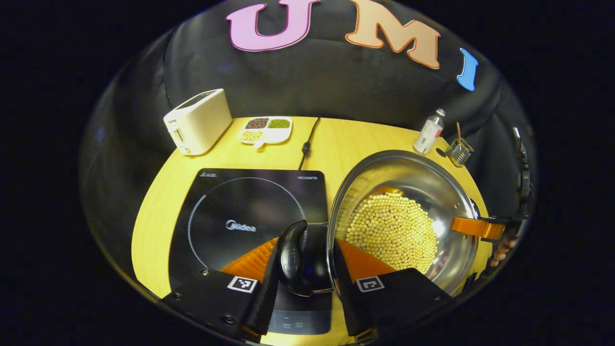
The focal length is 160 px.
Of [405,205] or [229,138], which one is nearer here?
[405,205]

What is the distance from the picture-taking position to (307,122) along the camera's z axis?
1.612ft

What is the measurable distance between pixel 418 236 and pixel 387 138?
0.400 meters

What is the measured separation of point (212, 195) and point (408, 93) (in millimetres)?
648

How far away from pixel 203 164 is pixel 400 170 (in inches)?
17.38

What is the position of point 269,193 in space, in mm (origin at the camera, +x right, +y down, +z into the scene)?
(-64, 33, 247)

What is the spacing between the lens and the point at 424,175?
0.639 feet

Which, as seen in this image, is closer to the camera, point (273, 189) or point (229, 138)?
point (273, 189)

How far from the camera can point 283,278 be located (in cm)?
8.9

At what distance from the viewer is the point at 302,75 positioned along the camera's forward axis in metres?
0.385

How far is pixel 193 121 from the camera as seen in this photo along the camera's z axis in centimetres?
27.9

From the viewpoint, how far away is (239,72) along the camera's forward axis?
1.184 feet

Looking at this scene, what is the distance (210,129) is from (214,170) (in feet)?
0.605

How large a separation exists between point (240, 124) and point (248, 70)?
0.730 feet

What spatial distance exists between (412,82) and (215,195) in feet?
2.151

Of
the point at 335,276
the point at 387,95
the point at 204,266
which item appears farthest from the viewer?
the point at 387,95

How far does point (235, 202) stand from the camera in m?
0.229

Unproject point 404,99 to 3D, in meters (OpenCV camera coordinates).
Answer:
(0.343, -0.307, 0.403)

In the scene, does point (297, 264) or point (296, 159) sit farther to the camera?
point (296, 159)

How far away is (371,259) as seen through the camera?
0.299ft

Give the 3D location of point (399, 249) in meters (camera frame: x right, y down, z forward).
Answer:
(0.123, 0.114, 0.160)

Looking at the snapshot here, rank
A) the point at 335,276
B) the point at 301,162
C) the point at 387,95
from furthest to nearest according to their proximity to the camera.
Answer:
the point at 387,95, the point at 301,162, the point at 335,276

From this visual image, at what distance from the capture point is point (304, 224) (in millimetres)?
138
